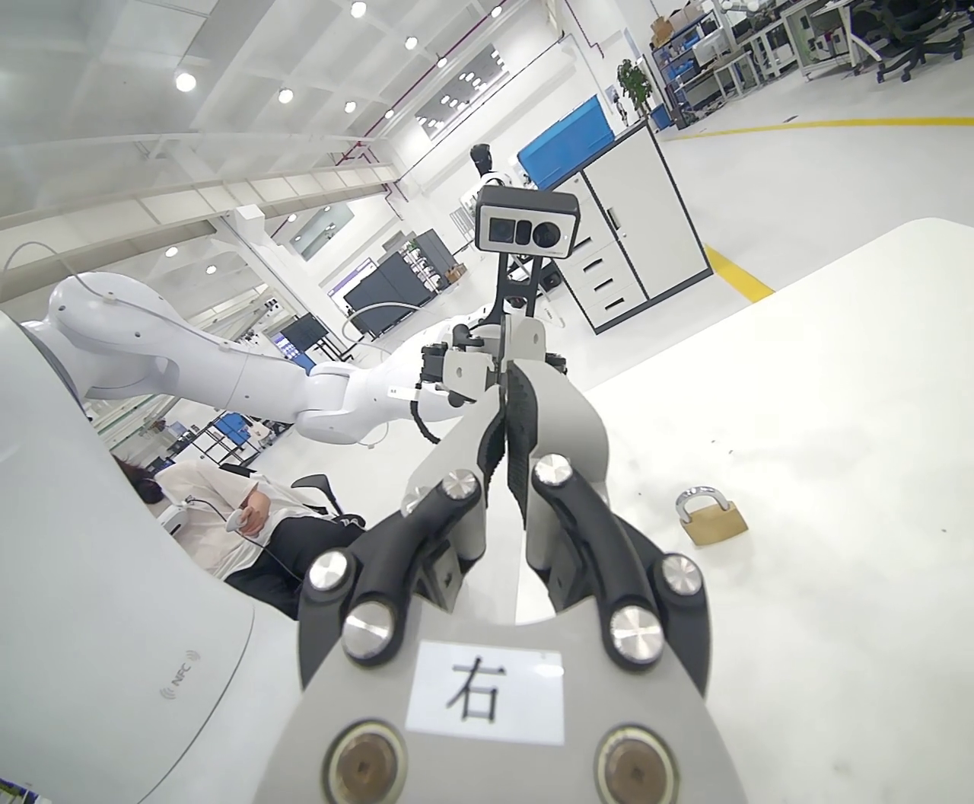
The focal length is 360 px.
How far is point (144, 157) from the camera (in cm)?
381.8
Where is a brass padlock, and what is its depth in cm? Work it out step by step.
Pixel: (715, 523)
Edge pixels: (682, 527), (732, 502)
Size in pixels = √((732 − 682)² + (527 − 502)²) = 56 px
Real size ≈ 4.5 cm
Distance = focal length × real size / size in pixels = 360 × 4.5 / 56 = 28.9 cm
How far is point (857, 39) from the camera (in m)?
2.724
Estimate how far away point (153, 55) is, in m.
2.905
